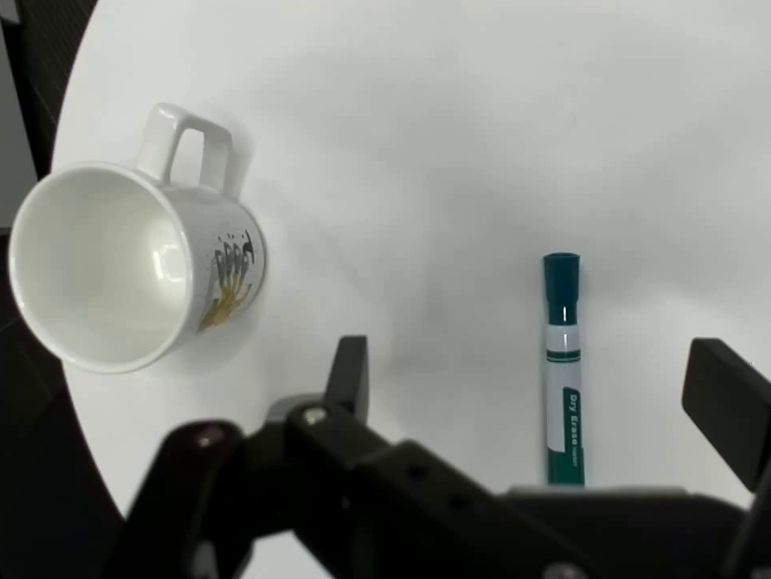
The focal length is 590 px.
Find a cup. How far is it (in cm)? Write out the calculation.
Position in the image: (136, 246)
Edges: (26, 322), (236, 185)
Size in pixels = sqrt((236 - 26)**2 + (322 - 185)**2) = 251 px
Physical size ~ 12.7 cm
Distance from the camera = focal length * physical size / size in pixels = 590 * 12.7 / 251 = 29.9 cm
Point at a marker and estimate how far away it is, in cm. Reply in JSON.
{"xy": [564, 453], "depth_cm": 30.2}
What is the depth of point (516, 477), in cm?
32.3
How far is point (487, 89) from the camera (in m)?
0.302
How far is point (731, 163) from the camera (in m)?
0.281
